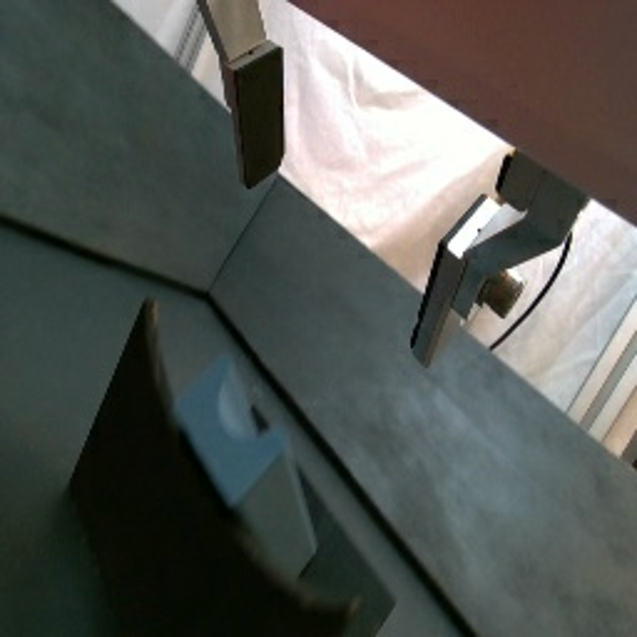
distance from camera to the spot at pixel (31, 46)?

I'd estimate 32.2 cm.

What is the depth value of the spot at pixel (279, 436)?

Estimated at 12.7 cm.

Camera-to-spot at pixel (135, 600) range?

Maybe 14.3 cm.

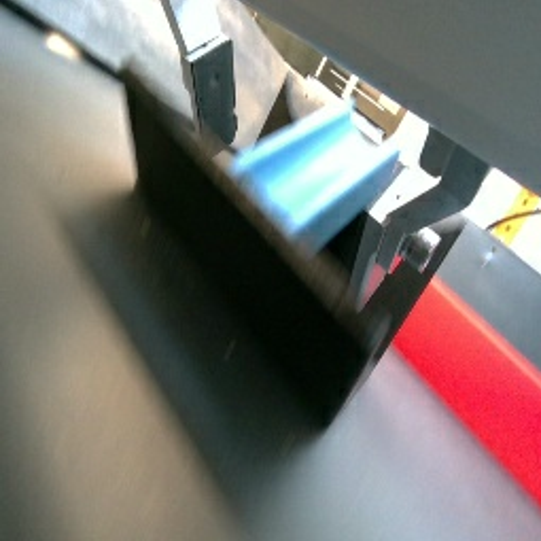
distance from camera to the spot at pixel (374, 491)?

I'd estimate 10.8 cm.

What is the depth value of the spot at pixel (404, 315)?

Estimated at 16.9 cm.

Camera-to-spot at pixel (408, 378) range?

Maybe 22.9 cm.

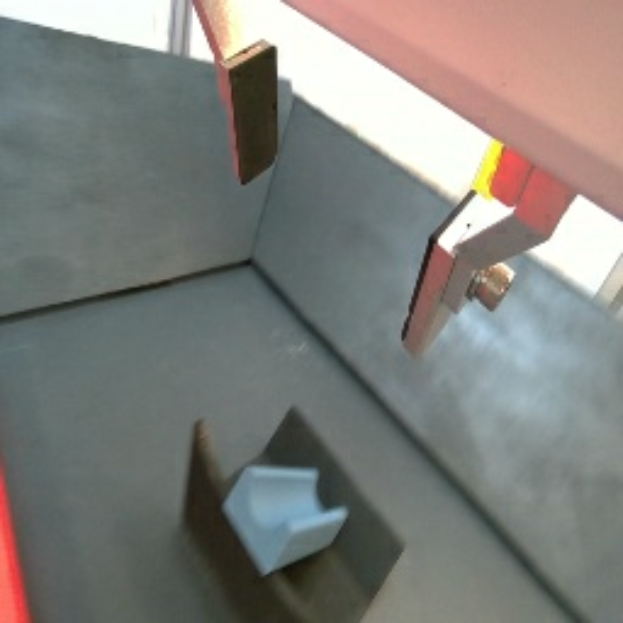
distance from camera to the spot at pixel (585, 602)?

I'd estimate 31.3 cm.

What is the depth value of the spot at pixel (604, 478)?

Estimated at 33.4 cm.

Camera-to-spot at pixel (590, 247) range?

Maybe 46.0 cm.

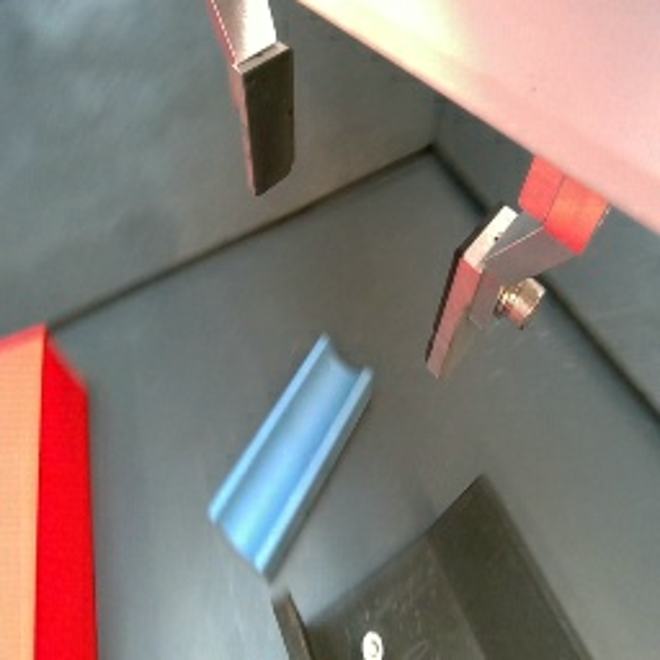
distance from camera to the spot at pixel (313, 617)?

I'd estimate 20.2 cm.

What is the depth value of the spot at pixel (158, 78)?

Estimated at 28.3 cm.

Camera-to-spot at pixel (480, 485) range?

Maybe 19.1 cm.

